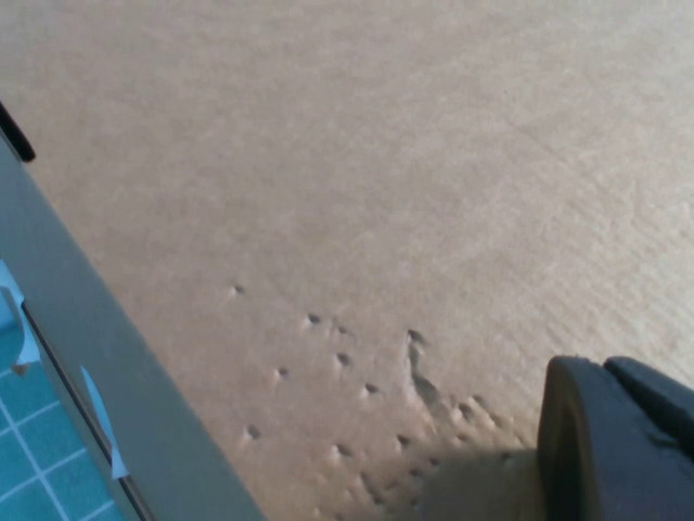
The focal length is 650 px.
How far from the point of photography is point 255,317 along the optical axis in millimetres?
132

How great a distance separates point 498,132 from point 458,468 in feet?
0.301

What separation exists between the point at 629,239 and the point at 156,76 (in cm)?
12.5

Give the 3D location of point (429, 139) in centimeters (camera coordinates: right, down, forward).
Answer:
(2.3, -3.3, 16.8)

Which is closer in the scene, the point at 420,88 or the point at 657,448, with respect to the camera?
the point at 657,448

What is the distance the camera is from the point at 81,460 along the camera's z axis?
1.312 ft

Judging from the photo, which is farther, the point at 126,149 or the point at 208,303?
the point at 126,149

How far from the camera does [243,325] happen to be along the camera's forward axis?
0.130 meters

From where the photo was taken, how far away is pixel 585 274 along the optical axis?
0.146m

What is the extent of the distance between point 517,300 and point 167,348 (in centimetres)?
7.3

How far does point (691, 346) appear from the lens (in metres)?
0.138

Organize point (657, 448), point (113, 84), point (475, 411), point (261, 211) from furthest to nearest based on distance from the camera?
point (113, 84), point (261, 211), point (475, 411), point (657, 448)

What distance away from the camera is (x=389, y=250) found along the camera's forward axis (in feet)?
0.474

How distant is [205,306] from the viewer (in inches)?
5.21

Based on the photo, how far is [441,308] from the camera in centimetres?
13.7

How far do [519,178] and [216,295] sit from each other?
0.080m

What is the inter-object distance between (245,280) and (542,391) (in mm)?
63

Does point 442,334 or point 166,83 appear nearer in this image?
point 442,334

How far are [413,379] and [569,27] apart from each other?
0.137 meters

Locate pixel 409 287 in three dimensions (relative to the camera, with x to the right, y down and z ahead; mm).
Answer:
(15, 4, 139)

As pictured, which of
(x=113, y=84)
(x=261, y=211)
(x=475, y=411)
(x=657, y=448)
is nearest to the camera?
(x=657, y=448)

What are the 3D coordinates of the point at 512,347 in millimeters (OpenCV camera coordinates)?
(35, 16, 133)

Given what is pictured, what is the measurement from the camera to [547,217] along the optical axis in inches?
6.12
